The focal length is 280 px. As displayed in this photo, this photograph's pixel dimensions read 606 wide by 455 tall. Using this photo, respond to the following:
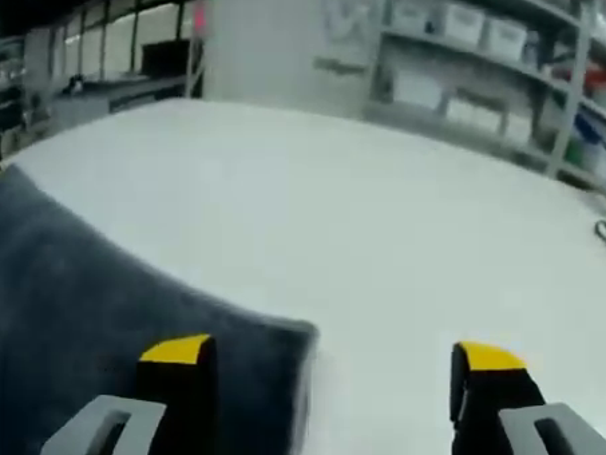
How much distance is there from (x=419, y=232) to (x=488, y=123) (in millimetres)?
2076

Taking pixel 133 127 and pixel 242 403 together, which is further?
pixel 133 127

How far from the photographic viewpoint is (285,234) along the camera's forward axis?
27.6cm

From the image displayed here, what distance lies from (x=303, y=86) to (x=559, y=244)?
8.245 ft

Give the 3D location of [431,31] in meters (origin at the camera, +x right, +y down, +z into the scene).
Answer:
(0.875, -1.378, 1.481)

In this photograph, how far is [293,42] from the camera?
2198 mm

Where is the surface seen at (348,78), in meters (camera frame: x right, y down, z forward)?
(0.386, -1.325, 2.241)

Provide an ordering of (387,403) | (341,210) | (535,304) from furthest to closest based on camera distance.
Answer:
1. (341,210)
2. (535,304)
3. (387,403)

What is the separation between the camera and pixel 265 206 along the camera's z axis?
0.320 m

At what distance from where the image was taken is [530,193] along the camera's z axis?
19.28 inches

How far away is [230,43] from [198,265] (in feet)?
9.393

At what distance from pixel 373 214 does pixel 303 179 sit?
118mm

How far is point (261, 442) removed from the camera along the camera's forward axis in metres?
0.112

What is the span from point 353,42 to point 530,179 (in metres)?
2.102

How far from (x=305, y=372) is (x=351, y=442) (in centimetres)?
5.0

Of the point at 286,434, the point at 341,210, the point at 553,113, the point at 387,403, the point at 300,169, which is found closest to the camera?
the point at 286,434

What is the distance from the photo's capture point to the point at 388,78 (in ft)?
6.331

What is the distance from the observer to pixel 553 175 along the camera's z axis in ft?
4.766

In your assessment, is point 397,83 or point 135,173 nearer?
point 135,173

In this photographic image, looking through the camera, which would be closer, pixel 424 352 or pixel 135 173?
pixel 424 352

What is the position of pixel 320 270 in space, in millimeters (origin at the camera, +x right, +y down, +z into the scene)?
(14, 37, 236)

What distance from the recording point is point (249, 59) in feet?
7.788

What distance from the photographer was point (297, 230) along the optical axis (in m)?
0.285
